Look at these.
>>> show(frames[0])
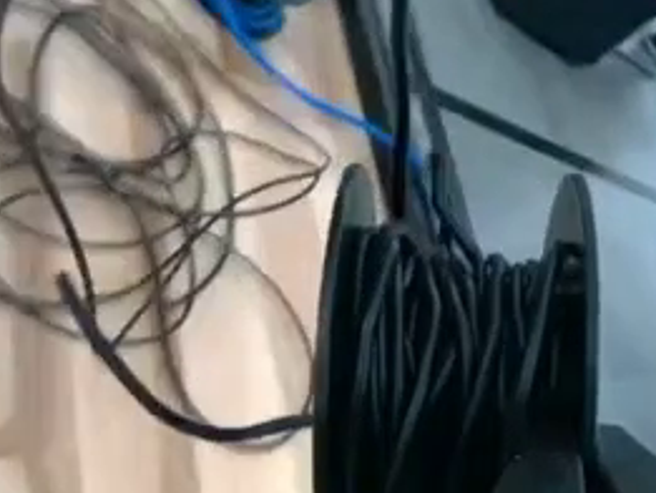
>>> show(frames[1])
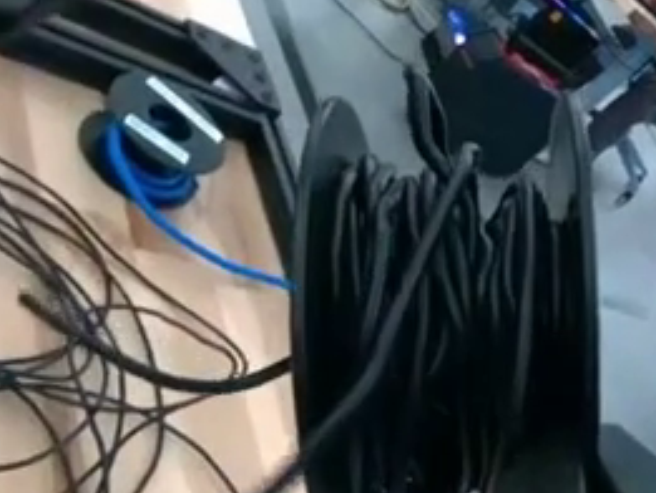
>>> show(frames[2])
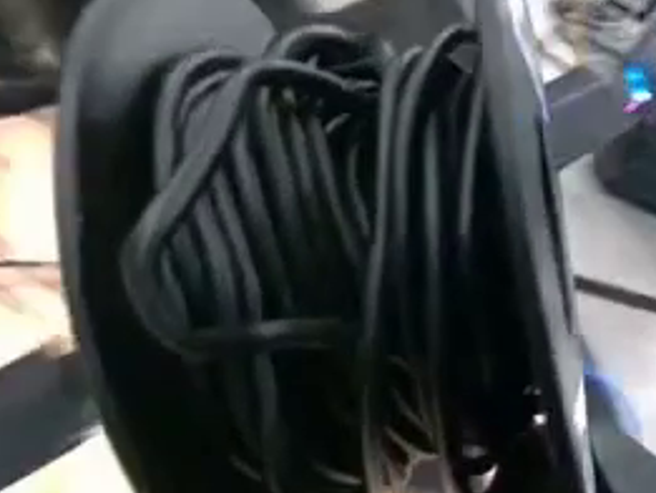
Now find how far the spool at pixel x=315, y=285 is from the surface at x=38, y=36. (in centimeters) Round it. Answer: 13 centimeters
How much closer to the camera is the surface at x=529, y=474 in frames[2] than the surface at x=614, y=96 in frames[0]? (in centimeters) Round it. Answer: 295 centimeters
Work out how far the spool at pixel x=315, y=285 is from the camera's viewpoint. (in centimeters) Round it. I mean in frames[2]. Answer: 10 centimeters
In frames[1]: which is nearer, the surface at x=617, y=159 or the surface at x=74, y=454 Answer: the surface at x=74, y=454
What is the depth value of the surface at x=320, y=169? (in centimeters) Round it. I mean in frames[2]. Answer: 10 centimeters
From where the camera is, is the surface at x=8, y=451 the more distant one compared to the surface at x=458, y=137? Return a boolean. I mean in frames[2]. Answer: true
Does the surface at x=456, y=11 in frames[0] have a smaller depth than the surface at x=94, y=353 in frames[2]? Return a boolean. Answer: false
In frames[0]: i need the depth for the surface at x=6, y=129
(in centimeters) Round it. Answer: 36 centimeters
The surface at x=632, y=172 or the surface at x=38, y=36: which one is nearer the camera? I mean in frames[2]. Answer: the surface at x=38, y=36
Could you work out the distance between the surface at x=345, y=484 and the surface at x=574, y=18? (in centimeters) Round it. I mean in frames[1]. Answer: 320 centimeters
